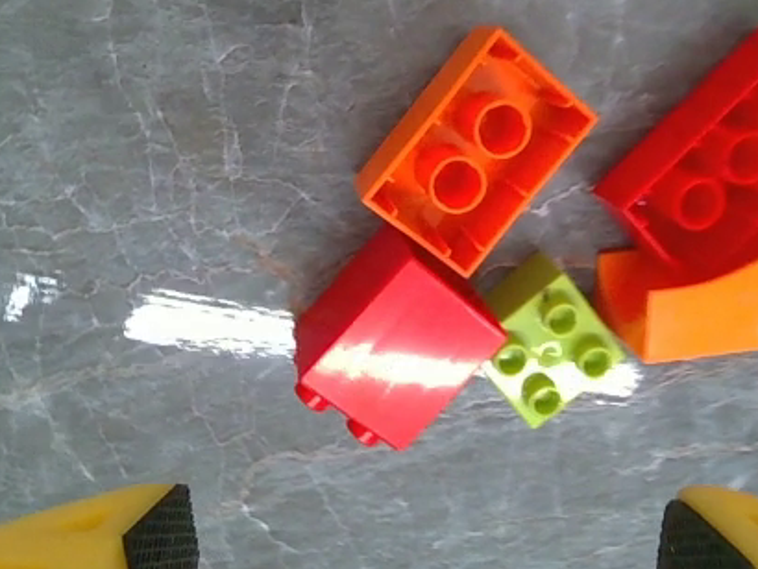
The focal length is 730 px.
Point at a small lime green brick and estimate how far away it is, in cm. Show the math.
Location: (561, 348)
Edge pixels: (496, 287), (579, 391)
Size in the image = √((579 − 496)² + (391 − 287)²) = 133 px
Real size ≈ 3.5 cm
Distance from the camera = focal length × real size / size in the image = 730 × 3.5 / 133 = 19.2 cm
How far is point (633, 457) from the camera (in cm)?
22.5
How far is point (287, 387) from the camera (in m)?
0.20
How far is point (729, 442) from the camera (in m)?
0.23
